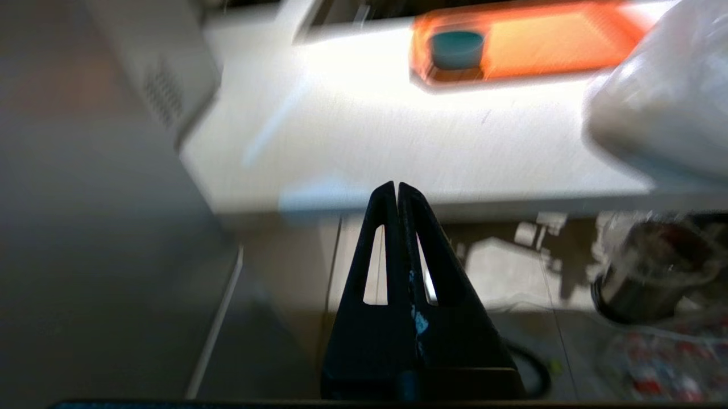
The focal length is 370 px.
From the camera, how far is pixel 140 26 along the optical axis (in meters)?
0.532

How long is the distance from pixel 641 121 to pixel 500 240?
1.010 metres

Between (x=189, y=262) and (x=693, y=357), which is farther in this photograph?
(x=693, y=357)

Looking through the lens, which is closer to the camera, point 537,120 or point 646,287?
point 537,120

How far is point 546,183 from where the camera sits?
1.514 ft

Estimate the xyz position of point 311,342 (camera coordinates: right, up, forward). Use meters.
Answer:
(-0.157, -0.396, 1.093)

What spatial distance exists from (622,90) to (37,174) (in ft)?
1.986

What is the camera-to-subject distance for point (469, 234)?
1.460 metres

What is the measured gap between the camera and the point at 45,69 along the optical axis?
0.869 feet

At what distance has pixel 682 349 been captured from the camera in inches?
37.22

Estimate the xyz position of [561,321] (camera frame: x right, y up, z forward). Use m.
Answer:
(0.605, -0.348, 1.134)

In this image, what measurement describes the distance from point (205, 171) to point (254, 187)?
119mm

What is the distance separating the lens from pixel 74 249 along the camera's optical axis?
0.920 ft

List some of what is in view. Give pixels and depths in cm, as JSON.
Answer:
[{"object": "refrigerator", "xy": [85, 227], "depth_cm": 29.1}]

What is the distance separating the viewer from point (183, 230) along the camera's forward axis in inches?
16.14

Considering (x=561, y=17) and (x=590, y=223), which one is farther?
(x=590, y=223)

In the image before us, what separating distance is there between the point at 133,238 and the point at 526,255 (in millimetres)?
1283

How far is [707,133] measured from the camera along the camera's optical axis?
38.0 centimetres
